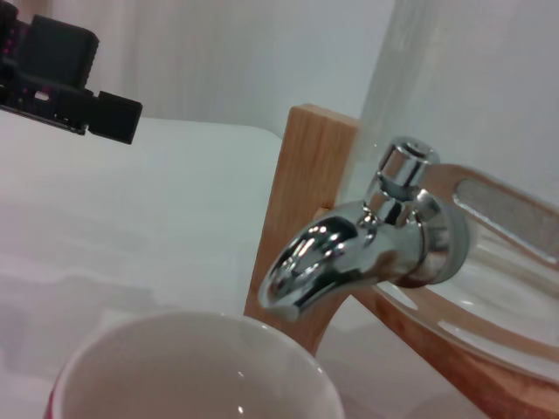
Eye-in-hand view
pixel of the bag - Not visible.
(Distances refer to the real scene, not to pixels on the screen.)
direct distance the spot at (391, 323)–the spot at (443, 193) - 0.075 metres.
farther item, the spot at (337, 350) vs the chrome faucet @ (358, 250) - The spot at (337, 350).
